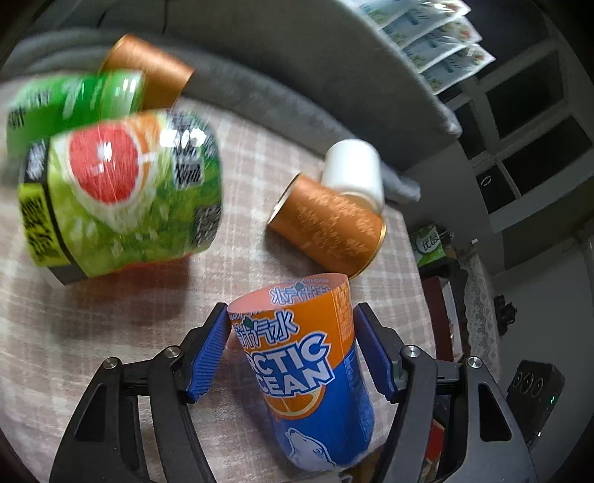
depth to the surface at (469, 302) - 0.804 metres
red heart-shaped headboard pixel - no red heart-shaped headboard visible
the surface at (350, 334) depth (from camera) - 0.098 metres
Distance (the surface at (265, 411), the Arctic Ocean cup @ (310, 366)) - 0.085 metres
